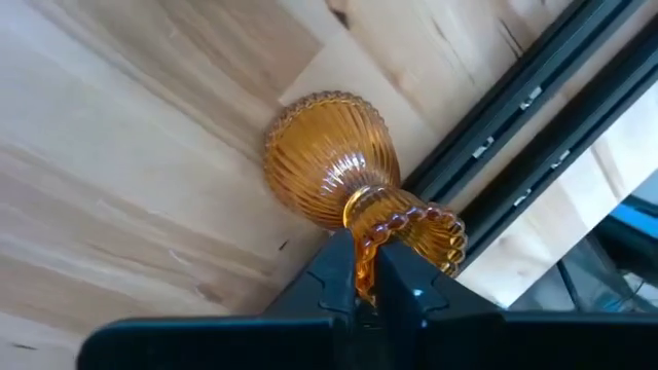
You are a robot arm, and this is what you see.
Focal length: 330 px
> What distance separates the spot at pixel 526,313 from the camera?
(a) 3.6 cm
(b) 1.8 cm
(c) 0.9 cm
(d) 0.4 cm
a
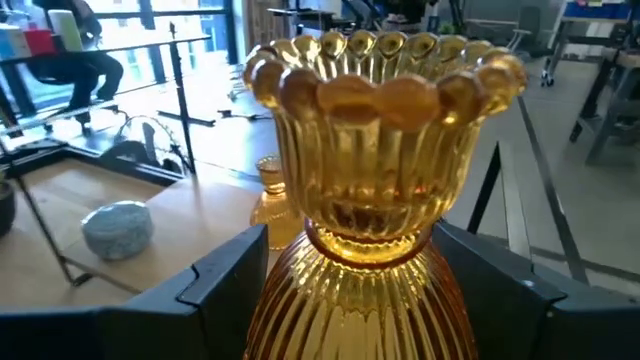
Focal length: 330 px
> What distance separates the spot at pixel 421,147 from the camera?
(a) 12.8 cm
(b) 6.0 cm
b
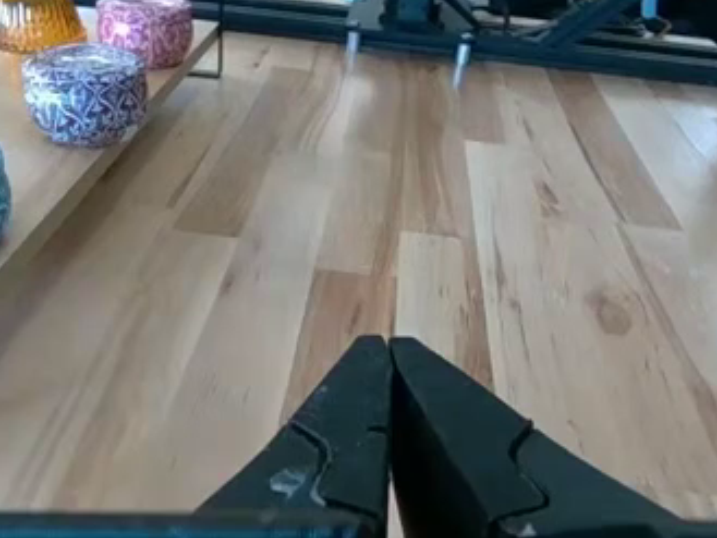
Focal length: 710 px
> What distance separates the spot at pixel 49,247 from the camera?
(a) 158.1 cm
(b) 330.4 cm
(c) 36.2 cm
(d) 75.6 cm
c
